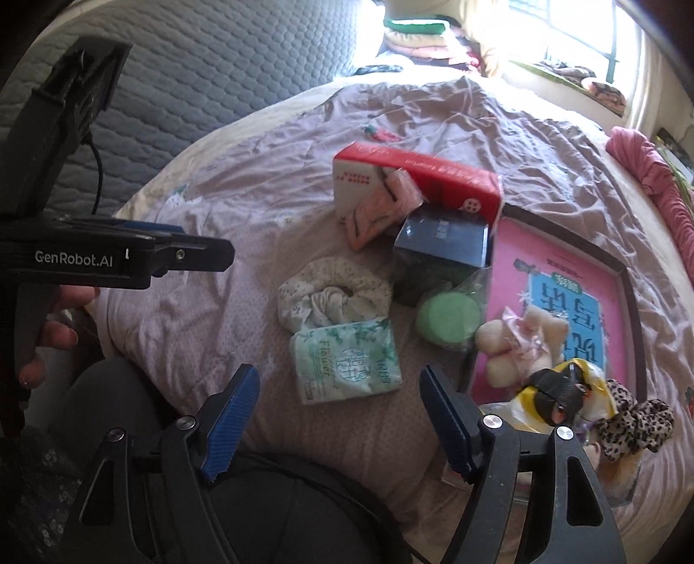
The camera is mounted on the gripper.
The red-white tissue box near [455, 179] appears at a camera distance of 22.1cm.
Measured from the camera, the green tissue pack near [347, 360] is 18.8cm away.
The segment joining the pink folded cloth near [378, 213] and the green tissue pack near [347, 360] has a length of 14.3cm.
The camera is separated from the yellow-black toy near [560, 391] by 11.5cm.
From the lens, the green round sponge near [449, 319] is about 18.5cm away.
